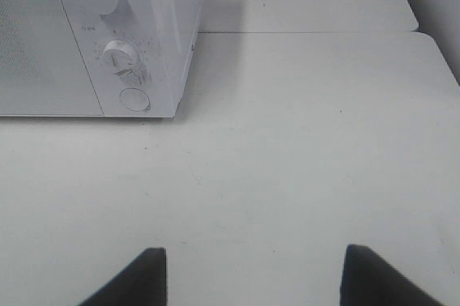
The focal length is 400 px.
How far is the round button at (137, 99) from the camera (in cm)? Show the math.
Actual size ≈ 3.5 cm
Edges: (120, 99), (148, 99)
Size in the image = 148 − 120 = 28 px
Depth = focal length × actual size ÷ size in the image = 400 × 3.5 ÷ 28 = 50.0 cm
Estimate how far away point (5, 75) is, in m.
0.486
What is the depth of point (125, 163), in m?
0.495
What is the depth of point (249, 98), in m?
0.580
